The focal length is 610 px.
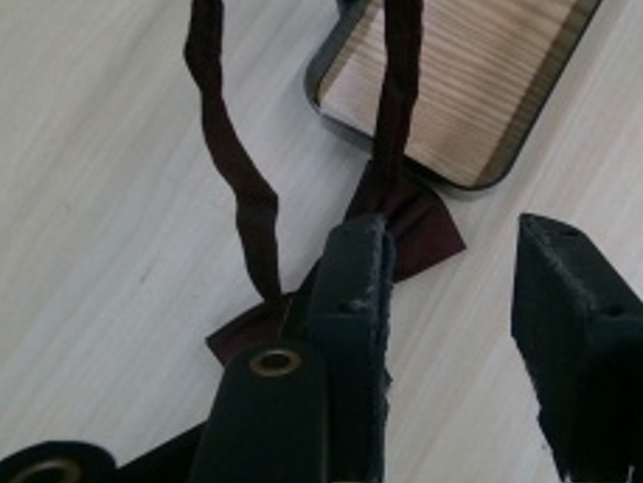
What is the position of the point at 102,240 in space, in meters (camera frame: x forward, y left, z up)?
(0.306, 0.103, 0.001)

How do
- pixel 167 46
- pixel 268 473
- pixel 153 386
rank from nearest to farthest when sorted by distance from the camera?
pixel 268 473
pixel 153 386
pixel 167 46

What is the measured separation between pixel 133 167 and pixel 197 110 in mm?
41

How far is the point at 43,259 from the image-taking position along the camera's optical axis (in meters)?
0.31

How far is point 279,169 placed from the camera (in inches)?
11.65

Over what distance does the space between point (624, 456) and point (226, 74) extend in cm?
27.1

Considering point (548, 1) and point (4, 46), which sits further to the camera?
point (4, 46)

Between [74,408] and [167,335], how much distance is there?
0.175ft

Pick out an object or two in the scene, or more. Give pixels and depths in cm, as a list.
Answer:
- wooden-based rack (478,18): 28.1 cm

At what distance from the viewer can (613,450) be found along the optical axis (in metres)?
0.07

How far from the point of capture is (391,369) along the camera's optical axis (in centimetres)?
27.6

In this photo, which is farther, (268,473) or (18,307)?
(18,307)

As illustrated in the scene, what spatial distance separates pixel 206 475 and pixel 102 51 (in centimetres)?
30.3

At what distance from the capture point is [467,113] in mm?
276

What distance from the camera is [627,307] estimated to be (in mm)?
72

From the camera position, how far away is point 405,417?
0.27 metres

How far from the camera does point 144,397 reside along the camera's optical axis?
0.29 meters

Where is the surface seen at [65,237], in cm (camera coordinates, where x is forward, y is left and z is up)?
(30.9, 12.1, 0.2)
